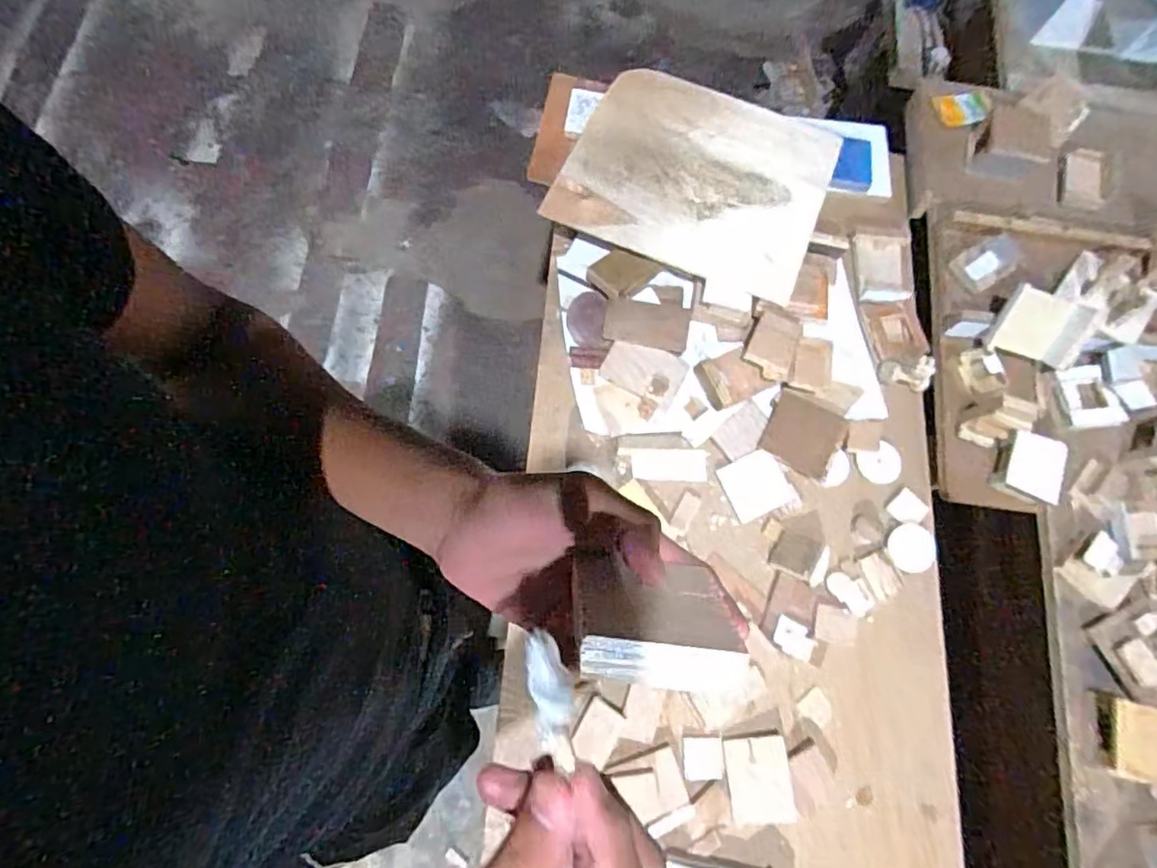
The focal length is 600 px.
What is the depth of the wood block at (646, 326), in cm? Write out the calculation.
Endpoints: (605, 316), (688, 332)
Real size ≈ 11.2 cm
Apparent size = sqrt((688 - 605)^2 + (332 - 316)^2) = 85 px
Distance = focal length * real size / apparent size = 600 * 11.2 / 85 = 79.1 cm
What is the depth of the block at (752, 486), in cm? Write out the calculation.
Endpoints: (728, 500), (784, 472)
Real size ≈ 8.0 cm
Apparent size = sqrt((784 - 728)^2 + (500 - 472)^2) = 63 px
Distance = focal length * real size / apparent size = 600 * 8.0 / 63 = 76.2 cm
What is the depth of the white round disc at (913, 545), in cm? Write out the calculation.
Endpoints: (885, 548), (936, 548)
Real size ≈ 6.5 cm
Apparent size = 936 - 885 = 51 px
Distance = focal length * real size / apparent size = 600 * 6.5 / 51 = 76.5 cm
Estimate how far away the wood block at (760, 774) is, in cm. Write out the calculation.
Endpoints: (760, 735), (760, 826)
Real size ≈ 9.9 cm
Apparent size = 826 - 735 = 91 px
Distance = focal length * real size / apparent size = 600 * 9.9 / 91 = 65.3 cm
